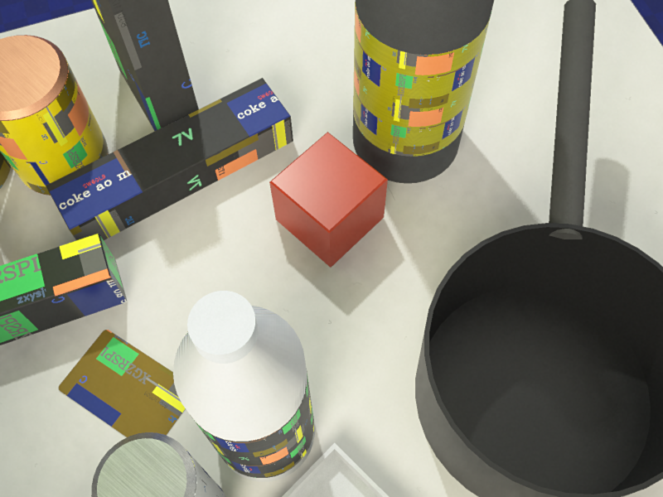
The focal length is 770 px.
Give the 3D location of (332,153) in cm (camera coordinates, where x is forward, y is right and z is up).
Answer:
(55.9, 0.1, 6.9)

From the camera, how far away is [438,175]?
619mm

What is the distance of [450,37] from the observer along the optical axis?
46.6 centimetres

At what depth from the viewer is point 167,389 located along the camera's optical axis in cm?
54.4

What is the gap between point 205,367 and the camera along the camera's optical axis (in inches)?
14.19

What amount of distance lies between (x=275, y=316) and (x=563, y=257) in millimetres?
223

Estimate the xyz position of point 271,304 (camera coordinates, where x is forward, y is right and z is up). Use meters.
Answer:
(0.572, -0.045, -0.042)

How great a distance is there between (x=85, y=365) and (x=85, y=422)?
4.1 cm

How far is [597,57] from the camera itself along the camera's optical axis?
669mm

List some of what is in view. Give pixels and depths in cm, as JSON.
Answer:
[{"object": "can", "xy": [44, 113], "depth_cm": 52.8}, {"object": "card", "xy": [124, 388], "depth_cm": 54.5}]

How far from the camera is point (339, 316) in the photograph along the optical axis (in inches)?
22.34

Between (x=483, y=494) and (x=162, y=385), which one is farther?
(x=162, y=385)

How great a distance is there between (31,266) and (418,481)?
30.3 centimetres

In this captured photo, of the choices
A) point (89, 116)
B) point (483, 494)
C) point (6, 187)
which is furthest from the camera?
point (6, 187)

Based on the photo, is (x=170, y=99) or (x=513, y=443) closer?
(x=513, y=443)

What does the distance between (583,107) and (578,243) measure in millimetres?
92

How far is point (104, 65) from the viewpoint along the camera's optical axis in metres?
0.673

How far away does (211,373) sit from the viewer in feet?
1.181
